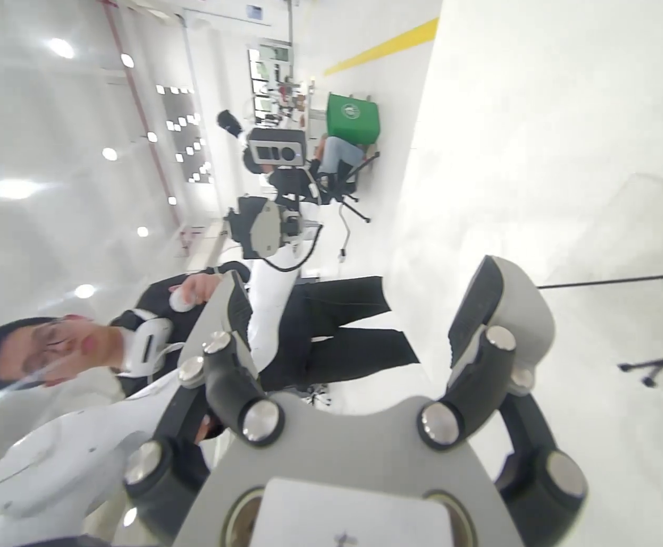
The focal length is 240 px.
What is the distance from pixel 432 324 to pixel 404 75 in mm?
2002

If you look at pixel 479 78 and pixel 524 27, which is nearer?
pixel 524 27

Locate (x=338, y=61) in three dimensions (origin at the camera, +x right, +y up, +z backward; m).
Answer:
(0.101, 3.027, -3.097)

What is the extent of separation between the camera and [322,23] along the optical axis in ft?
12.116

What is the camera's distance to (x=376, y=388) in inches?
100.45

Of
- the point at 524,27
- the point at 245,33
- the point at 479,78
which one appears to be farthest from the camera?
the point at 245,33

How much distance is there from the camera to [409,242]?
43.5 centimetres

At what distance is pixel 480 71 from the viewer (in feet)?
0.801

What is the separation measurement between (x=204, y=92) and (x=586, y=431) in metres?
8.075

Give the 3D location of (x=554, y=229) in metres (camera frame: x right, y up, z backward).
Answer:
(0.196, 0.039, -0.185)

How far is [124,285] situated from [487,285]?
261.11 inches

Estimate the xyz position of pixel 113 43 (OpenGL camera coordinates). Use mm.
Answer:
(-4464, 4771, -4870)

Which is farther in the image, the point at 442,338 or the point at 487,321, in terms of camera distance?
the point at 442,338

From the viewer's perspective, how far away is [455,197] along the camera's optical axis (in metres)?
0.301

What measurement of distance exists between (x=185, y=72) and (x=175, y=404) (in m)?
8.208

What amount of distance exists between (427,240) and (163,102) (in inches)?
319.95

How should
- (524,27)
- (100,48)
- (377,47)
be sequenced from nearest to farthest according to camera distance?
(524,27), (377,47), (100,48)

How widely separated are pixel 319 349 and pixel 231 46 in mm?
7766

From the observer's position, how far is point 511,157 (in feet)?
0.712

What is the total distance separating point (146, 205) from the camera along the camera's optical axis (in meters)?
5.818

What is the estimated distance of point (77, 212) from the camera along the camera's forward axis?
13.951 ft

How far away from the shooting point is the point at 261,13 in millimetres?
5166
